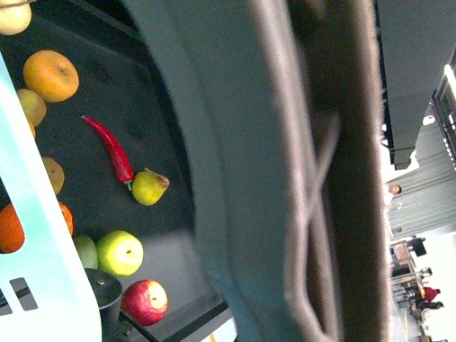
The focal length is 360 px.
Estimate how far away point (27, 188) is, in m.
0.193
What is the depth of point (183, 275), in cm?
81.0
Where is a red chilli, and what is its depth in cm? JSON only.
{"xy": [110, 148], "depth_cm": 70.8}
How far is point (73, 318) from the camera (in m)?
0.216
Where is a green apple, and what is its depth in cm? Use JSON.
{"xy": [121, 253], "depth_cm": 59.2}
